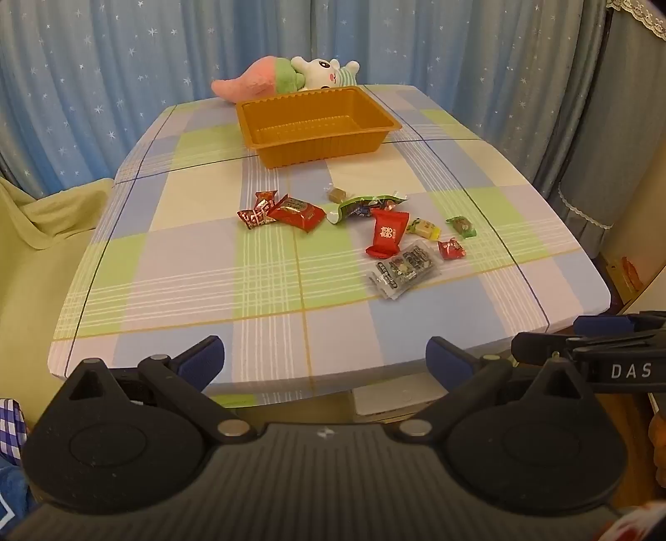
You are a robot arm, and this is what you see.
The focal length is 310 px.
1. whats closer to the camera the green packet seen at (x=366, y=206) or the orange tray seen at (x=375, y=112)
the green packet
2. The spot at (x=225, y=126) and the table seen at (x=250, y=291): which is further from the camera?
the spot at (x=225, y=126)
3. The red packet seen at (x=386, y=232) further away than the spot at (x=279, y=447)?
yes
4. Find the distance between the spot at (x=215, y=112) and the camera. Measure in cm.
approx. 72 centimeters
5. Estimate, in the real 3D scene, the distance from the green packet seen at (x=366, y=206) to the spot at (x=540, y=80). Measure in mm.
approx. 1268 millimeters
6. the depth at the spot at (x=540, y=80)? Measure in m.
approx. 0.94 meters
